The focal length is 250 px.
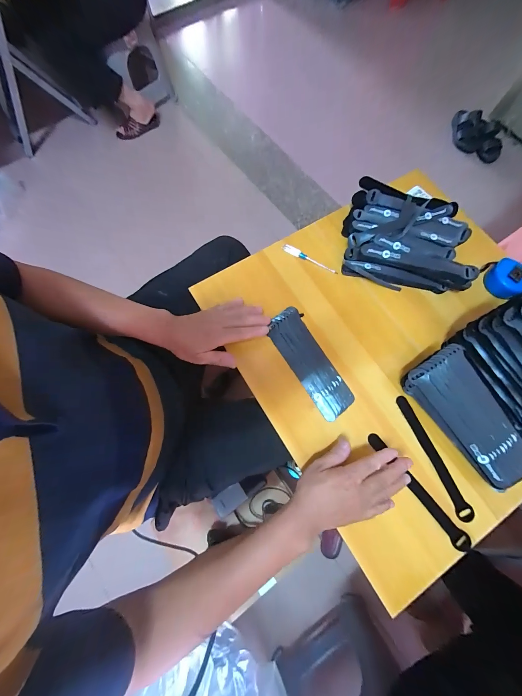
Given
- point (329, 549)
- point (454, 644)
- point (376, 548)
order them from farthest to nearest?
1. point (329, 549)
2. point (454, 644)
3. point (376, 548)

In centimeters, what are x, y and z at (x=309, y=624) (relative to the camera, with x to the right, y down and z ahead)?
(14.3, 81.5, 74.5)

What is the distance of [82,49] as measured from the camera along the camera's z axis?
1.042m

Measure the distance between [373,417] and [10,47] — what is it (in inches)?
73.77

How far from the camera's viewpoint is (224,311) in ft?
1.404

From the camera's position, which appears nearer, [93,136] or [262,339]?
[262,339]

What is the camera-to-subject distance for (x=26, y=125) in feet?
3.797

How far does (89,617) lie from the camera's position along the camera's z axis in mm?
259

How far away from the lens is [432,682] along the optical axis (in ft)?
1.388

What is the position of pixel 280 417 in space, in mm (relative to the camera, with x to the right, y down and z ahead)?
(34, 120, 434)

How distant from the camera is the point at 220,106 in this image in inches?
50.34

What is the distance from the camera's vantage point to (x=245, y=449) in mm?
472

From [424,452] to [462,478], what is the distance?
6.2 centimetres

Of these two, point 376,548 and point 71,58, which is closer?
point 376,548

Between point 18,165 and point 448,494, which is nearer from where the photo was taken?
point 448,494

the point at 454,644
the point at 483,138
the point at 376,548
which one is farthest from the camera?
the point at 483,138

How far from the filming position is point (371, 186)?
504mm

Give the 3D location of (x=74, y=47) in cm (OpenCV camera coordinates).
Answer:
(-76.7, -123.2, 103.8)

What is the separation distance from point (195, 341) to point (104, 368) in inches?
5.03

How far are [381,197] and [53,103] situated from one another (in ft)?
5.102

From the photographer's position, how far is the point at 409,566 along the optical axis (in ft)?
1.184

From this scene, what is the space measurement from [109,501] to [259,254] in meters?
0.453

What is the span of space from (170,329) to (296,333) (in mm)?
218
